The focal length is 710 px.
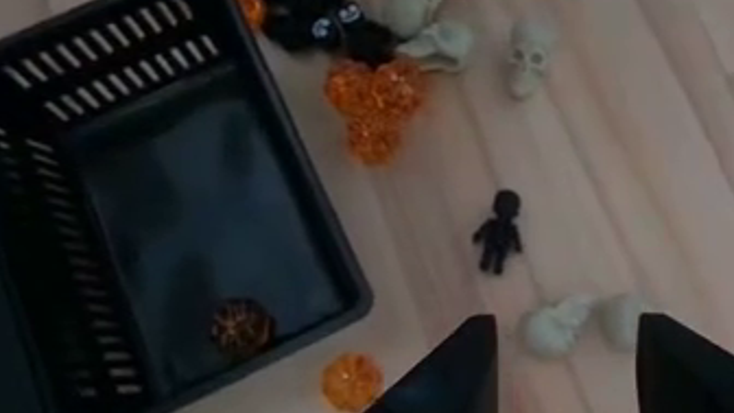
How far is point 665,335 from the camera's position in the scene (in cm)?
9.0

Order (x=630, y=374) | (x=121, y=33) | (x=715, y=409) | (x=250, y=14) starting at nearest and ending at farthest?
(x=715, y=409) → (x=630, y=374) → (x=121, y=33) → (x=250, y=14)

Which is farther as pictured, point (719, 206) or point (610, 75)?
point (610, 75)

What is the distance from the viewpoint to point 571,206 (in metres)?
0.297

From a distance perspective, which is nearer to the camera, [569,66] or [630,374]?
[630,374]

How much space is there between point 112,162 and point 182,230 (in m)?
0.045

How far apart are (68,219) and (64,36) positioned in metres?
0.073

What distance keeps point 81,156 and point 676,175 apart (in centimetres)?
25.9

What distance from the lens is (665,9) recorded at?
31.6cm

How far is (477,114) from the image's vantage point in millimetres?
315

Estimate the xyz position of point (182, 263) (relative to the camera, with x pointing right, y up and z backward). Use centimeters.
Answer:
(-7.5, -2.4, -31.4)

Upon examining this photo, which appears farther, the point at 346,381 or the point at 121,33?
the point at 121,33

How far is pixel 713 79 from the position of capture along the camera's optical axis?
303 mm

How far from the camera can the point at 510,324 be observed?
0.288 metres

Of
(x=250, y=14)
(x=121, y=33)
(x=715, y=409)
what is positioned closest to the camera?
(x=715, y=409)

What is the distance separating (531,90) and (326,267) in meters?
0.118

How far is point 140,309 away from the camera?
311mm

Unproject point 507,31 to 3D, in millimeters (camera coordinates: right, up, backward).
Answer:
(65, 80, -324)

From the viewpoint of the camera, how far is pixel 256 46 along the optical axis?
0.278m

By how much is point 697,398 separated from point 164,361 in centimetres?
26.1

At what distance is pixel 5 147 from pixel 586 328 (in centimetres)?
23.9

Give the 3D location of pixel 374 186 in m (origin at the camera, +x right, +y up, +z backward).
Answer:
(0.004, 0.008, -0.313)

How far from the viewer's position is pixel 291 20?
332 mm
